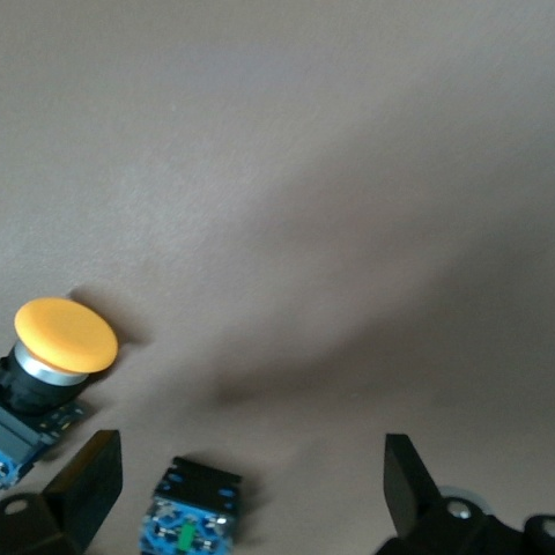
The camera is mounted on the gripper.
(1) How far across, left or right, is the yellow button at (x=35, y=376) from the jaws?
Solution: I'd say 7.2 centimetres to the left.
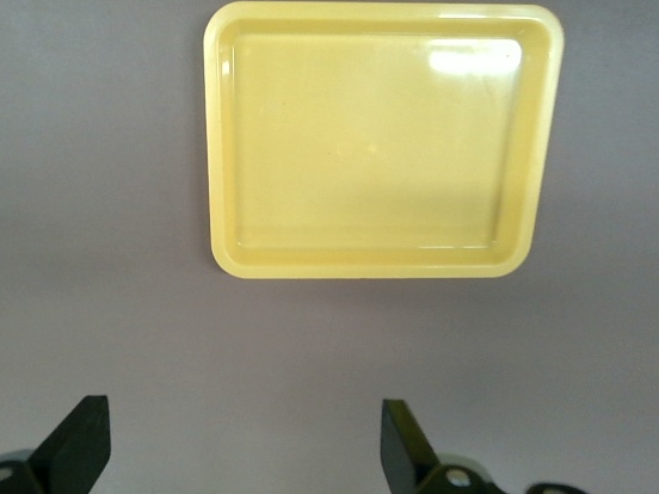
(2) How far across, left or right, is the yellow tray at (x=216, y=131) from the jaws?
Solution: I'd say 4.7 centimetres to the left.
